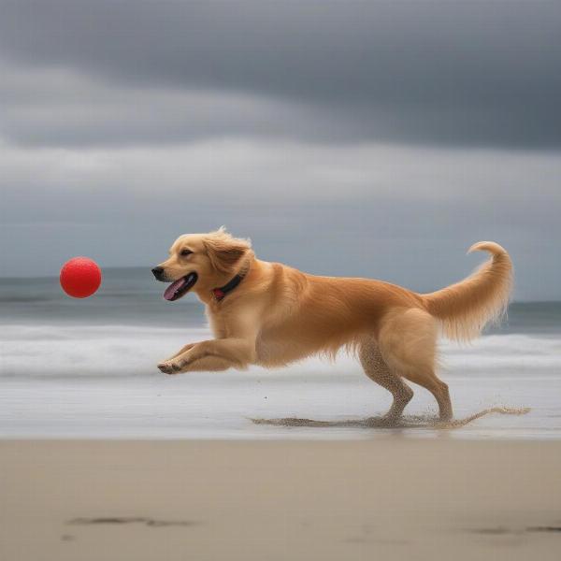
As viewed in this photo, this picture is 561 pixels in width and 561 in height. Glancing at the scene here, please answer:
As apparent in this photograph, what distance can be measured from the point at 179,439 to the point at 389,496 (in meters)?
2.08

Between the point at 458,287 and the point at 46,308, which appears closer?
the point at 458,287

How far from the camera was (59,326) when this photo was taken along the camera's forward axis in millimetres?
17453

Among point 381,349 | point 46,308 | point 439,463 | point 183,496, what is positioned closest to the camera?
point 183,496

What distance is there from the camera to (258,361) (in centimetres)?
841

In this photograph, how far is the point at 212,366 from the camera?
7797mm

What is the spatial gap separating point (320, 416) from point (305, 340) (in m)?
0.70

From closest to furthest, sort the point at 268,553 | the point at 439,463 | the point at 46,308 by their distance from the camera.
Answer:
the point at 268,553 → the point at 439,463 → the point at 46,308

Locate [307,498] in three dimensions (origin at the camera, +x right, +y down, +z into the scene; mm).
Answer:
(120, 979, 5035)

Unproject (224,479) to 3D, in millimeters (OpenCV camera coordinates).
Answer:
(-271, 969, 5477)

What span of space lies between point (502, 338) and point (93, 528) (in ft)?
40.2

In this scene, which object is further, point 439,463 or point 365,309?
point 365,309

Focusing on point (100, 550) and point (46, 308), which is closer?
point (100, 550)

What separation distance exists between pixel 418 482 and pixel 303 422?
2857 mm

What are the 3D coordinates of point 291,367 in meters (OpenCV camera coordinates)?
(0.12, 1.01, 13.03)

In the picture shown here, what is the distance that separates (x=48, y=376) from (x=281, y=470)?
680 centimetres

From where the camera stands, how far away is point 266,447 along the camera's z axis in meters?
6.49

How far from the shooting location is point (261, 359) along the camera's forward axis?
844 cm

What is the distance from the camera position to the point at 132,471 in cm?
566

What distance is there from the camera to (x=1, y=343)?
15055 millimetres

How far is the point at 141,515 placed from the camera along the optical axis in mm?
4688

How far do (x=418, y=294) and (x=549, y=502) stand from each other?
3.87m

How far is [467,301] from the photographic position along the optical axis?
891 cm
